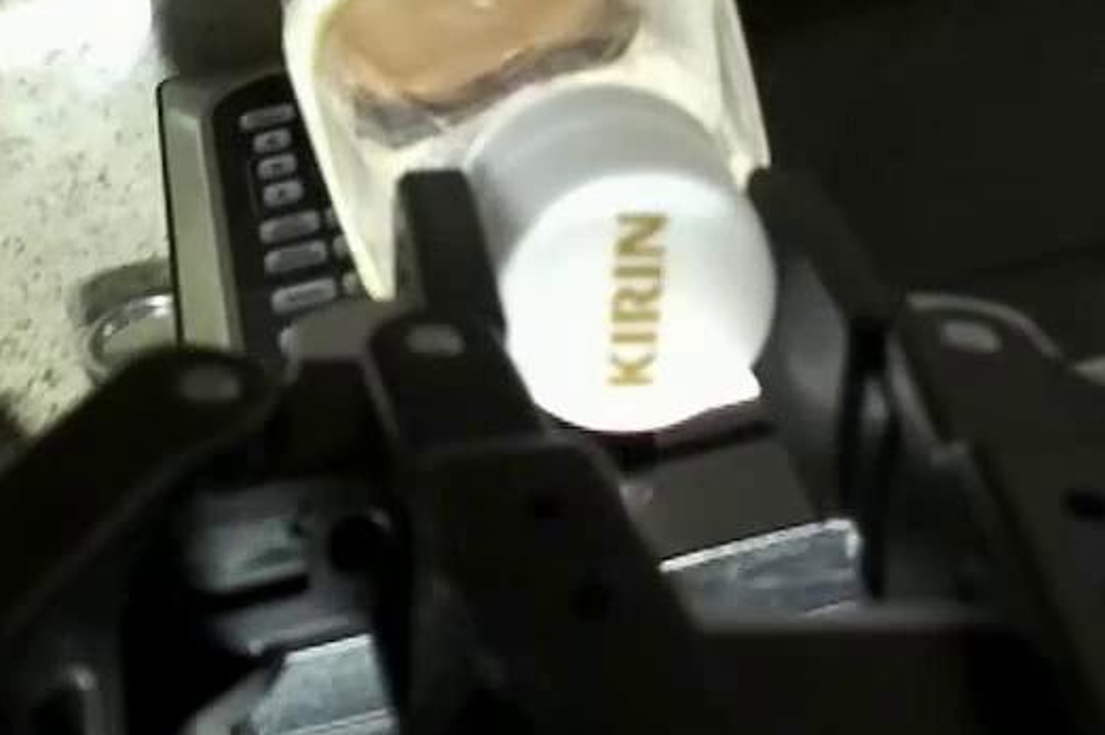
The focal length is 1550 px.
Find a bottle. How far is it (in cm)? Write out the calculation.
Pixel: (514, 41)
Opposite edges: (318, 153), (742, 47)
Span in the image = sqrt((742 - 318)**2 + (153 - 47)**2) = 437 px
Real span ~ 5.6 cm
Depth = focal length * real span / span in the image = 1550 * 5.6 / 437 = 19.9 cm
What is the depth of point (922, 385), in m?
0.121
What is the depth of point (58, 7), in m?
0.539
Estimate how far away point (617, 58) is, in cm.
19.2
